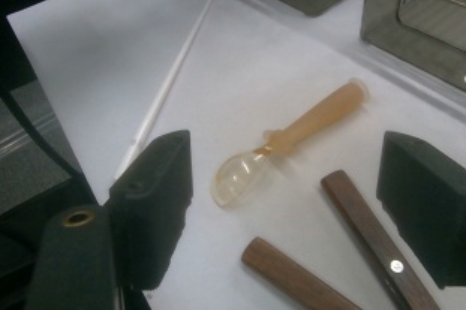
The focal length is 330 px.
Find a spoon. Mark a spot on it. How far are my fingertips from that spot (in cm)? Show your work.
Where the fingertips would meet: pixel (281, 149), depth ~ 11.2 cm
Spoon: pixel (241, 168), depth ~ 21.0 cm
Ahead = object depth - fingertip depth = 21.0 - 11.2 = 9.8 cm
Right of the fingertips ~ -1.8 cm
Down from the fingertips ~ 1.8 cm
Straight-line distance = sqrt(ahead**2 + right**2 + down**2) = sqrt(9.8**2 + (-1.8)**2 + 1.8**2) = 10.1 cm
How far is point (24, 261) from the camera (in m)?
0.234
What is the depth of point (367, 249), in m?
0.169
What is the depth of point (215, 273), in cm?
17.7
